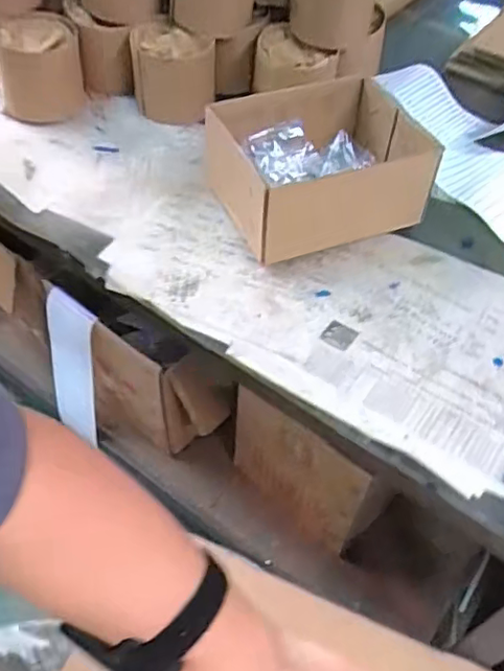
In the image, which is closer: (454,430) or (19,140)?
(454,430)

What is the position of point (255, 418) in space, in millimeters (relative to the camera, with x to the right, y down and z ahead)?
(5, 114, 876)

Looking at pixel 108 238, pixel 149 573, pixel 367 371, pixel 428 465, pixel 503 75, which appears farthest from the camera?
pixel 503 75

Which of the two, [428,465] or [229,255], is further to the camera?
[229,255]

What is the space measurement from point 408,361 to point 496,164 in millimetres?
288

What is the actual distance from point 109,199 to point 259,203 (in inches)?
6.73

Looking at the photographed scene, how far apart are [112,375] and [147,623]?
595 millimetres

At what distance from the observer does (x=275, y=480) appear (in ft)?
2.992

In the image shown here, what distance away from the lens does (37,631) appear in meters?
0.931

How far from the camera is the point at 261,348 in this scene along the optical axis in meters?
0.563

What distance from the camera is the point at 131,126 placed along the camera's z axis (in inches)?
29.37

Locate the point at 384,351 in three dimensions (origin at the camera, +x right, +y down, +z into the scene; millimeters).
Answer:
(117, 15, 570)

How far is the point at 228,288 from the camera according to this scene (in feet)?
1.978

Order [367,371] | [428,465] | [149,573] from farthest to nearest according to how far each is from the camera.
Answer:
[367,371] → [428,465] → [149,573]

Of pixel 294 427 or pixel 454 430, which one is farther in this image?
pixel 294 427

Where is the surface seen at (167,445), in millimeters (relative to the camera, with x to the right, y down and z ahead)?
(-121, 159, 924)

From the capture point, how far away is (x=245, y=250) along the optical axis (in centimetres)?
64.1

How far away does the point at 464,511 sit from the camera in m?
0.479

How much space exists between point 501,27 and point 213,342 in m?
0.592

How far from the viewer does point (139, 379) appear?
0.840m

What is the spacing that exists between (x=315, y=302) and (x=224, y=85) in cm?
32.7

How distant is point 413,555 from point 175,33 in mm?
714

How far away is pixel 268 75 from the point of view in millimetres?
741
